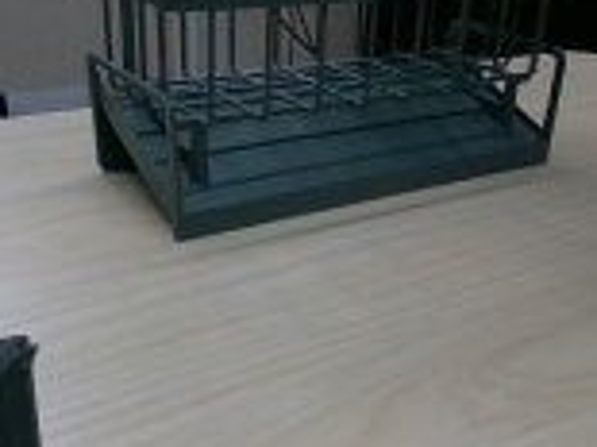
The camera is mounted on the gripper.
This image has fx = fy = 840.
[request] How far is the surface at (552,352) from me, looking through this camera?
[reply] 293mm.
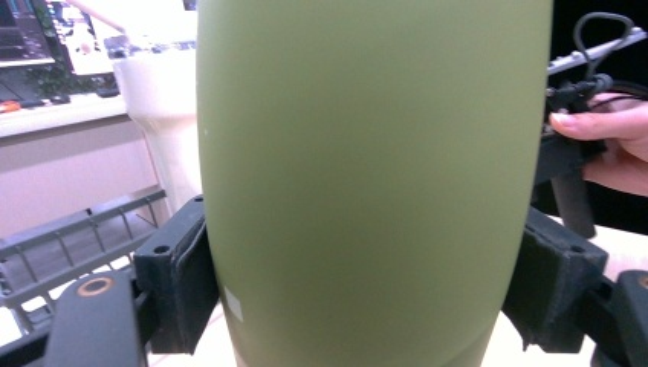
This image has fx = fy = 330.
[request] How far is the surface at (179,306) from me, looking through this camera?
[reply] 69mm.
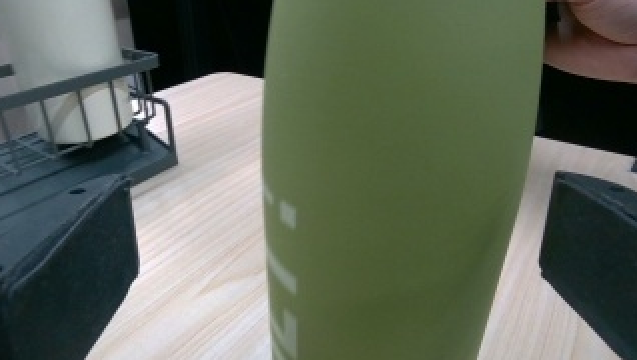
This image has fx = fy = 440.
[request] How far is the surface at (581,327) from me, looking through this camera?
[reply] 242mm.
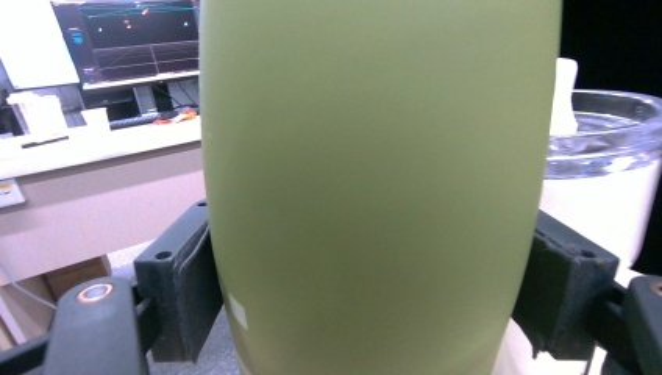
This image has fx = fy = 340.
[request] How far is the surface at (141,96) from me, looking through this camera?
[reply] 3532mm.
